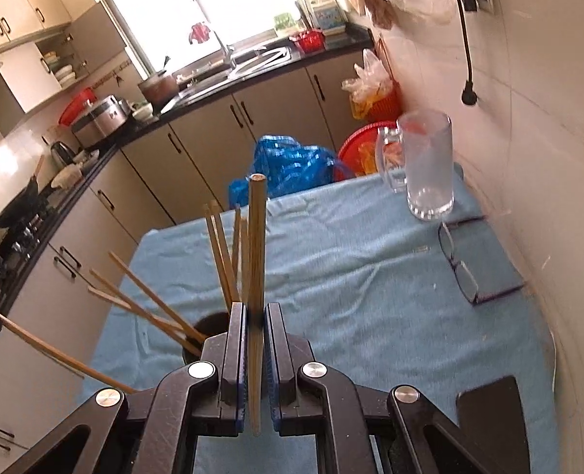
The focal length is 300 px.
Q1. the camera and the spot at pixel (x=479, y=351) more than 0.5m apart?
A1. no

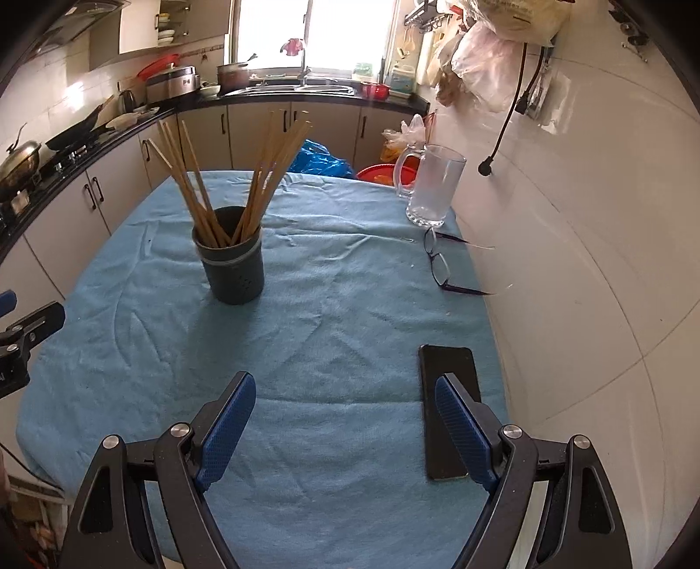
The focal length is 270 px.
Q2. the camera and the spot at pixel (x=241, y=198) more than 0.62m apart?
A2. no

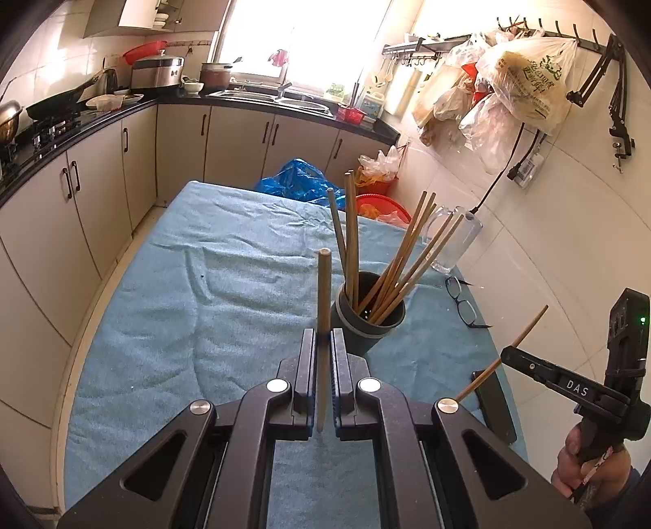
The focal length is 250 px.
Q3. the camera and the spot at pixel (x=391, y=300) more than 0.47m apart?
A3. no

